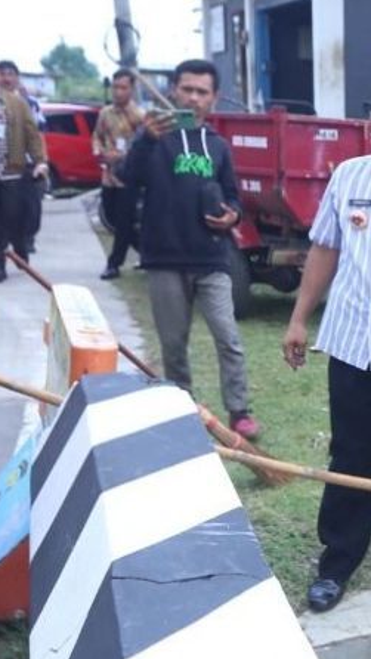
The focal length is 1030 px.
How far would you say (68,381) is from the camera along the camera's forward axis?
9.82ft

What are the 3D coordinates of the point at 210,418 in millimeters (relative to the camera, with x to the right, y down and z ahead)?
(75, 262, 3021)

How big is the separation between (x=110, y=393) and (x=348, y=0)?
13.5 m

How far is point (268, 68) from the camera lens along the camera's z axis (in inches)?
702

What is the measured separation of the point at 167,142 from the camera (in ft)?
15.8

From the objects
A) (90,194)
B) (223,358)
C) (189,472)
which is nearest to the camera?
(189,472)

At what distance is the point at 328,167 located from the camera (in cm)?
726

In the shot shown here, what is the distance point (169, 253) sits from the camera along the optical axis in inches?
189

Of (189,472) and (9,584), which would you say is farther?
(9,584)

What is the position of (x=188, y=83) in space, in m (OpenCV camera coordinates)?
(0.02, -1.12, 4.75)

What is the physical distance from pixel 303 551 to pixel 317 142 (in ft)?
14.7

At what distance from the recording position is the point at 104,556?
1850 millimetres

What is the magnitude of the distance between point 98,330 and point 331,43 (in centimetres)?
1274

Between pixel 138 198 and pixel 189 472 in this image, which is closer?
pixel 189 472

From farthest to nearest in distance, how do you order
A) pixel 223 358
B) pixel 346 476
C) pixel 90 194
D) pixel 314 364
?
1. pixel 90 194
2. pixel 314 364
3. pixel 223 358
4. pixel 346 476

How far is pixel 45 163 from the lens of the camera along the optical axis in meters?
9.32

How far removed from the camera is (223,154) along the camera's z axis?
4.91 m

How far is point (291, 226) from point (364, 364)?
15.0ft

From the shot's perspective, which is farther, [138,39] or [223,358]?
[138,39]

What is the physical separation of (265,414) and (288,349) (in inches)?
72.9

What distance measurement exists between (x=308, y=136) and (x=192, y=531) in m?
5.72

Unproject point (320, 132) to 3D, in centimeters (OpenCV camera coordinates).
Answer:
(95, -139, 725)

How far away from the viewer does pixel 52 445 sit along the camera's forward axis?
2607 millimetres
